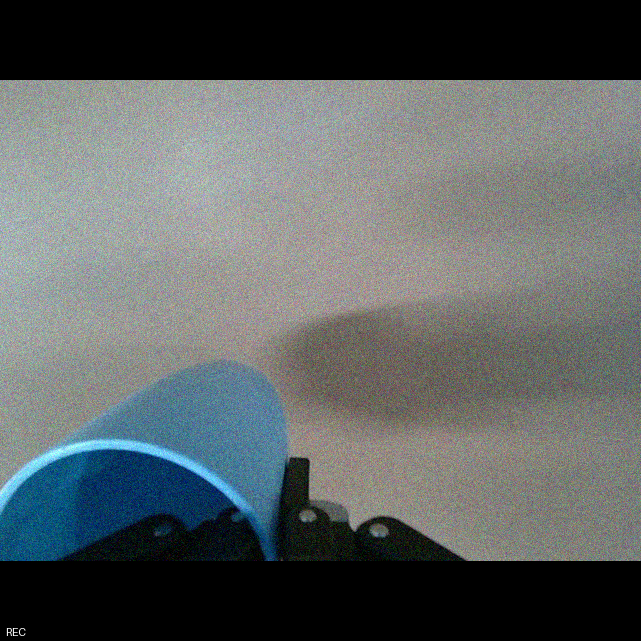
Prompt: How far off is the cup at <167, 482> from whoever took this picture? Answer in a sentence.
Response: The camera sees the cup at <167, 482> at a depth of 17.4 cm.

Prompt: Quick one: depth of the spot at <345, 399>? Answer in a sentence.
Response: The z-distance from the camera to the spot at <345, 399> is 26.0 cm.

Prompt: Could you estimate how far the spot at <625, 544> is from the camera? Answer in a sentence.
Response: From the viewpoint of this photo, the spot at <625, 544> is 25.2 cm away.

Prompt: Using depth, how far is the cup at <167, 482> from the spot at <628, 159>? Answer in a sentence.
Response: The vector from the cup at <167, 482> to the spot at <628, 159> has a length of 24.0 cm.

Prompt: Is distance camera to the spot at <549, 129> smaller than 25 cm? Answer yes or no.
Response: Yes

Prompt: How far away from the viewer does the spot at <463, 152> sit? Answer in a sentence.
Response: From where the picture was taken, the spot at <463, 152> is about 20.4 cm away.

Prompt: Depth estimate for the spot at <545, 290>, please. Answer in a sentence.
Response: Relative to the camera, the spot at <545, 290> sits at a depth of 21.6 cm.

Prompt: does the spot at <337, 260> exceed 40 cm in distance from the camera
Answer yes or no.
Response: No

